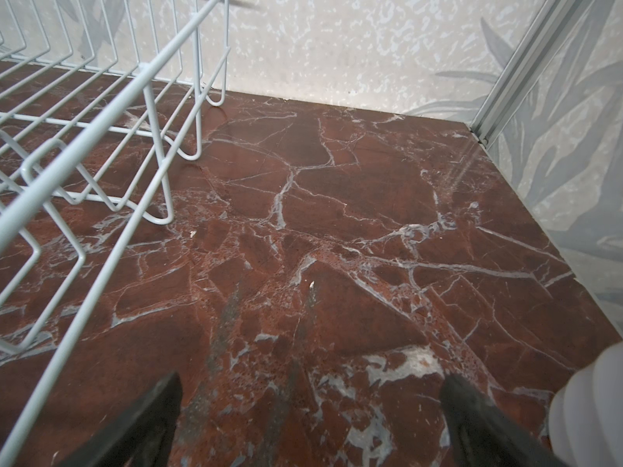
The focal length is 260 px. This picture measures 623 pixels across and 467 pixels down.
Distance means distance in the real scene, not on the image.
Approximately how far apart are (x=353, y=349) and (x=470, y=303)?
4.17 inches

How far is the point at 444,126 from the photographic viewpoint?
392mm

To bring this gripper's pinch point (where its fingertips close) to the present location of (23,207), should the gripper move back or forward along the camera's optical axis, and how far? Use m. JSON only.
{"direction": "back", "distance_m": 0.027}

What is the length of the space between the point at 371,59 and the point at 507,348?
0.375m

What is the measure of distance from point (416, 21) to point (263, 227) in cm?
34.4

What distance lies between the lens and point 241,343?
16.4 centimetres

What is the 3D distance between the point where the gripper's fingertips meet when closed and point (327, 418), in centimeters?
7.1

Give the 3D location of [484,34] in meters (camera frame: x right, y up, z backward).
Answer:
(0.239, 0.257, -0.369)

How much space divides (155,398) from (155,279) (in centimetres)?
12.1

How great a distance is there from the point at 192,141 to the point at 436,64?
14.20 inches

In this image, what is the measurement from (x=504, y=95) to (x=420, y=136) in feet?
0.529

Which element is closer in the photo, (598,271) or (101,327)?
(101,327)

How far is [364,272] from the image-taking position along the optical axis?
0.211 meters

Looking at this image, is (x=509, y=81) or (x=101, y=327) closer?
(x=101, y=327)

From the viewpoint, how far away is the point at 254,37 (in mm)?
360

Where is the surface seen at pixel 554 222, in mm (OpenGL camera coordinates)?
(312, 13, -342)

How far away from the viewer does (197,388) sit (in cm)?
14.5

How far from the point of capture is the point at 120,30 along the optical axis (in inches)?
13.50

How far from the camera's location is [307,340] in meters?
0.171

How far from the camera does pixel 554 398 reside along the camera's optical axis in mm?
169

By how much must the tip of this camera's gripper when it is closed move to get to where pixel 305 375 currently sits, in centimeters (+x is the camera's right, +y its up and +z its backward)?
(-0.1, -2.9, -6.4)

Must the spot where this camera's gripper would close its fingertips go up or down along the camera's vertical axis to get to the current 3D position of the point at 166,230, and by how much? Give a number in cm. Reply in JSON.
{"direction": "up", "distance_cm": 5.3}

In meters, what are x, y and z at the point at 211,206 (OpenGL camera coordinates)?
(-0.088, 0.022, -0.229)

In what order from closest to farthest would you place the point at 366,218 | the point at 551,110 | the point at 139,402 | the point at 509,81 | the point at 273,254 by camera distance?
the point at 139,402 → the point at 273,254 → the point at 366,218 → the point at 551,110 → the point at 509,81

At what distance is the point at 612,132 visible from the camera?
29.2 cm

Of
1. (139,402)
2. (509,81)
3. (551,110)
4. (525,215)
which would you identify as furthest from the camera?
(509,81)
